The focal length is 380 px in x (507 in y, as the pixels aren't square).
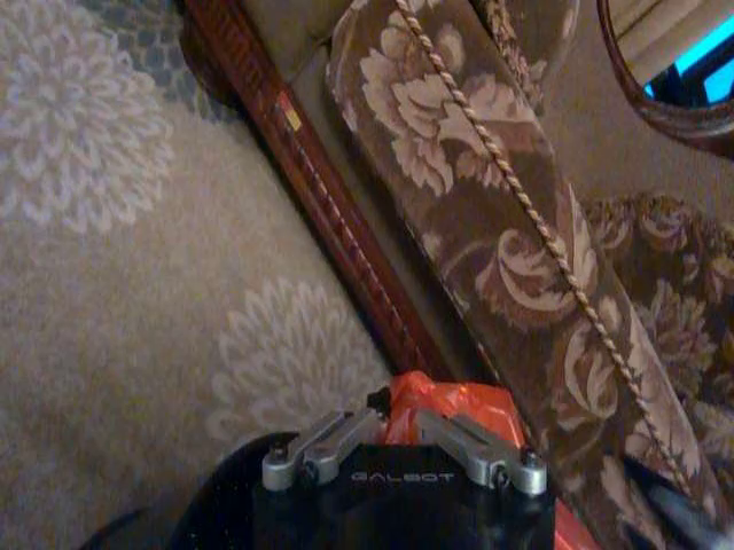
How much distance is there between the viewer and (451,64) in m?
0.517

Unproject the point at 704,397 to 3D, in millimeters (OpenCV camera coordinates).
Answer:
(1007, 270, 1120)

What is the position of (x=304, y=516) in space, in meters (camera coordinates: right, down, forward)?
(-0.021, 0.055, 0.115)

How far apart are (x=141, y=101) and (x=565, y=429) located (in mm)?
811

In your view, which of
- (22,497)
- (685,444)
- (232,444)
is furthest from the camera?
(685,444)

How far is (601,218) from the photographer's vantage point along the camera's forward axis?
1.107 m

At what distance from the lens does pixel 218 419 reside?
0.536 metres

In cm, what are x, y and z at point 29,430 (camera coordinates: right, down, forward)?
(-35.1, 11.7, 38.1)

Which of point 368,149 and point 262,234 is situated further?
point 262,234

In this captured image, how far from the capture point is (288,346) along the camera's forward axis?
2.235 feet

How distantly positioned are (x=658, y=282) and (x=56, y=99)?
1.390m

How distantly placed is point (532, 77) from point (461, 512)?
2.133 ft

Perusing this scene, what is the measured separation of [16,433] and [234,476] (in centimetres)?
28.2

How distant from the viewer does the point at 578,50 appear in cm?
120.0

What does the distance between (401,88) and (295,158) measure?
0.837ft

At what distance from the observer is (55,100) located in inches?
20.26

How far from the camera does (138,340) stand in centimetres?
49.0

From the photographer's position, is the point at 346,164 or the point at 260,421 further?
the point at 346,164

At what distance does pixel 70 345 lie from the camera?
0.431 metres

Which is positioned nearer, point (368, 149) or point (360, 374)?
point (368, 149)

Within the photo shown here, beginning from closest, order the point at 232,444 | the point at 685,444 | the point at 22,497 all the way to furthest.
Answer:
the point at 22,497 < the point at 232,444 < the point at 685,444

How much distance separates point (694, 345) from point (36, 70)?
1.566 metres

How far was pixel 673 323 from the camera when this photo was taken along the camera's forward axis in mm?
1078
